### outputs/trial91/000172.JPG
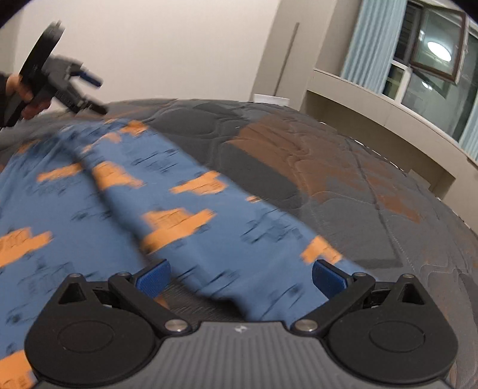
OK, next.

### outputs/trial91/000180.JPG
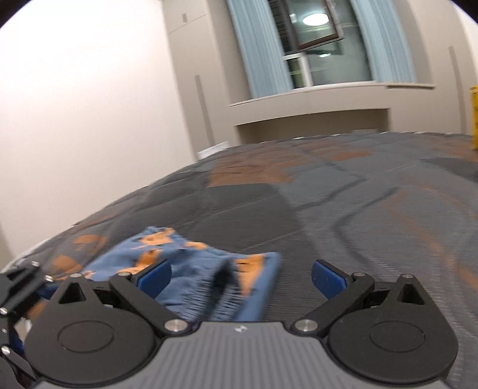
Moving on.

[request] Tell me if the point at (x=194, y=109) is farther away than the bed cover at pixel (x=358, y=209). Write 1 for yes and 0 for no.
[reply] 1
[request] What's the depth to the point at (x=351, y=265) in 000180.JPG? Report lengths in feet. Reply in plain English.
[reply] Close to 0.7 ft.
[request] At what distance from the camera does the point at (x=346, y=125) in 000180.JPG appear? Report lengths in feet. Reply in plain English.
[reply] Close to 6.1 ft.
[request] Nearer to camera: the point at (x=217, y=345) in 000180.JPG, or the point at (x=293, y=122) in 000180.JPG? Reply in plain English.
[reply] Closer: the point at (x=217, y=345) in 000180.JPG
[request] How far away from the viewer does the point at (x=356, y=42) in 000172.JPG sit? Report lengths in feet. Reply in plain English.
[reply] I'd say 4.9 ft.
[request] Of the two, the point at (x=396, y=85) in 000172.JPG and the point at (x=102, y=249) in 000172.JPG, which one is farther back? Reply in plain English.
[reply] The point at (x=396, y=85) in 000172.JPG sits farther back.
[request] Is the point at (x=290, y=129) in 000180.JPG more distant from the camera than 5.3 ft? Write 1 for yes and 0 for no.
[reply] 1
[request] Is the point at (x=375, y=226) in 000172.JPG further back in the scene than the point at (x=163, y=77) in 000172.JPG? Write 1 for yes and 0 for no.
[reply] 0
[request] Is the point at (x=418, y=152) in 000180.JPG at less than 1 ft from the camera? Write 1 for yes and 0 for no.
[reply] 0
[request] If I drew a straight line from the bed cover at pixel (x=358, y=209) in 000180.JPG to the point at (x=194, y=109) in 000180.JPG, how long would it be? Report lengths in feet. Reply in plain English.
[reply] About 6.9 ft.
